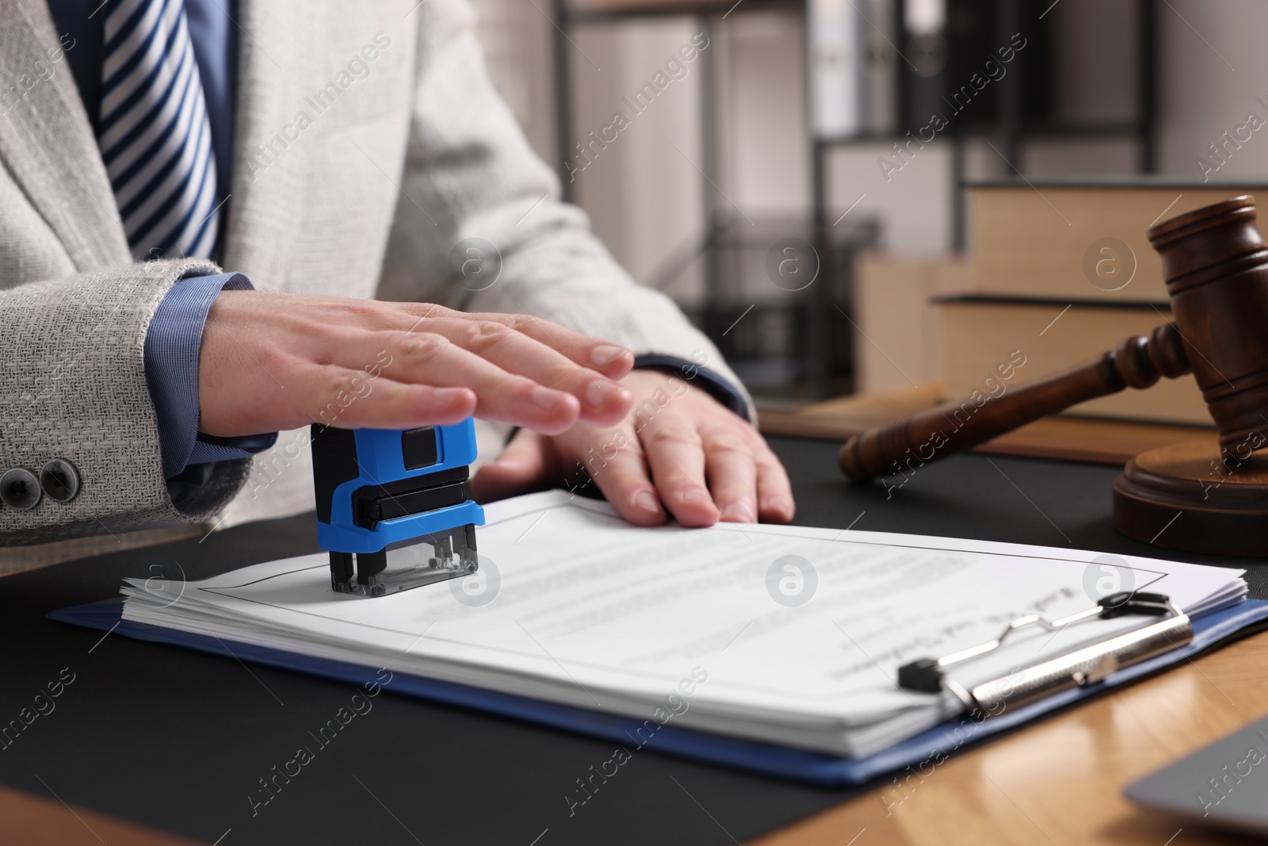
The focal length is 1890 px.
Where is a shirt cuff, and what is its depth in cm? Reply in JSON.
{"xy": [183, 377], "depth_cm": 66.7}
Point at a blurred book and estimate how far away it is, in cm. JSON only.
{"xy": [1056, 349], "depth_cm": 97.4}
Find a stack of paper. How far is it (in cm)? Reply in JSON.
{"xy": [694, 614], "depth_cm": 61.2}
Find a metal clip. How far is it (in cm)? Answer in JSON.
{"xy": [1063, 664], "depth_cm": 56.0}
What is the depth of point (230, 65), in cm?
97.0
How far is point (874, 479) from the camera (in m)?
0.84
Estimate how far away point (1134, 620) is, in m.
0.59
